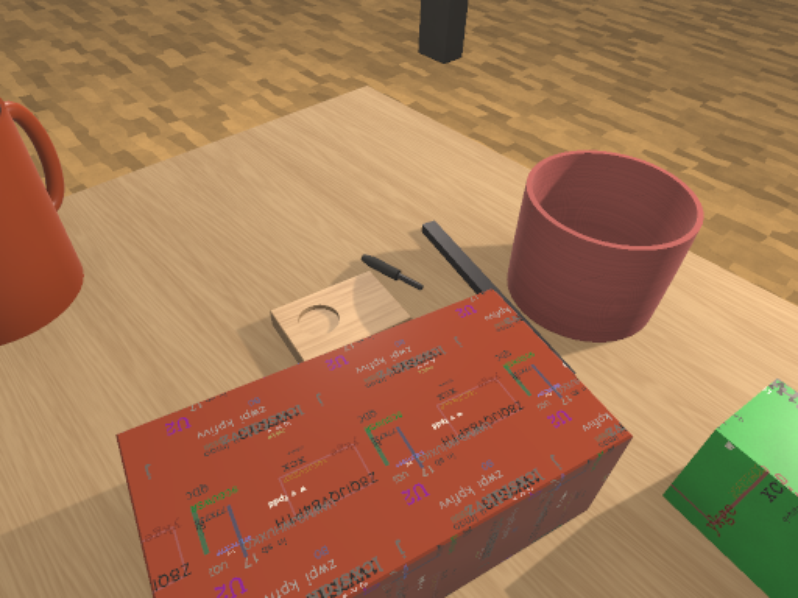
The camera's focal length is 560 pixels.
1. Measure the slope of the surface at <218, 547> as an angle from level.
0°
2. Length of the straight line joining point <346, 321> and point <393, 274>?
5.2 cm
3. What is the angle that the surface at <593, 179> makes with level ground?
89°
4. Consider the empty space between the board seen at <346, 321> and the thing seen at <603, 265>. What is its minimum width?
6.7 cm
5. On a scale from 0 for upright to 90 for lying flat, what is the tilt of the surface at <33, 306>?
1°
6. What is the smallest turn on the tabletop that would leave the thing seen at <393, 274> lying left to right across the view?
36°
